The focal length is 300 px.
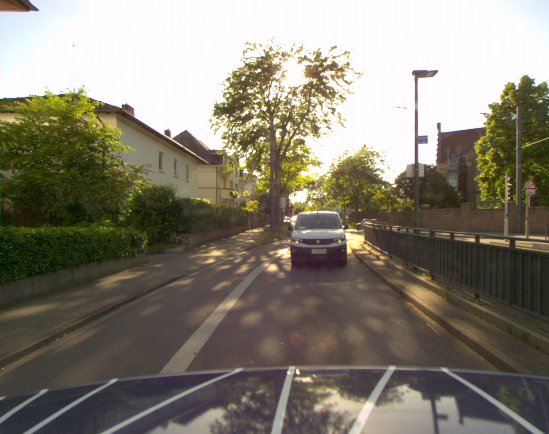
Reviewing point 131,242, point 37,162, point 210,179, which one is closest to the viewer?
point 131,242

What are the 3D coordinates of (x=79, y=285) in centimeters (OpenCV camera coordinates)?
(-428, 151, 685)

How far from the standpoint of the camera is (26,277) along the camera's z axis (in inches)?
219

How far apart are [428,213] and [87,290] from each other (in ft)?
102

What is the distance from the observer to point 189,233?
1409 centimetres

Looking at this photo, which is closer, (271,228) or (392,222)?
(271,228)

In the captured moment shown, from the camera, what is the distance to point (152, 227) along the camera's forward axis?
1391cm

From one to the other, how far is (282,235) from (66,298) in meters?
18.1

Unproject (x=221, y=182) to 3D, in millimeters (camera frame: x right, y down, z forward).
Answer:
(-6777, -4544, 39820)

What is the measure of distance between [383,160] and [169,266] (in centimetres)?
4013

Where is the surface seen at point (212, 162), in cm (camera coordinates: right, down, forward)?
(-774, -702, 3883)

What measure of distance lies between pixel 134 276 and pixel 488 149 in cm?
3709

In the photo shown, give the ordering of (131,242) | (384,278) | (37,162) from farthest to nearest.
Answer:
(37,162) > (131,242) > (384,278)

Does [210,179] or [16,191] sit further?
[210,179]

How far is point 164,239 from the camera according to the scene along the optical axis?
1424 centimetres

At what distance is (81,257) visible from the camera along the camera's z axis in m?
6.88

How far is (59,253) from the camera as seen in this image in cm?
624

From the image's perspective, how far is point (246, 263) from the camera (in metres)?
11.2

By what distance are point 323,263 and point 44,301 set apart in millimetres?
7485

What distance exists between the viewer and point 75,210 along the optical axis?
14.3 meters

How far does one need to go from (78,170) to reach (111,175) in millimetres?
2471

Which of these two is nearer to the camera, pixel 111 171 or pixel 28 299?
pixel 28 299

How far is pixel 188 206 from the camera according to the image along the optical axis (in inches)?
541
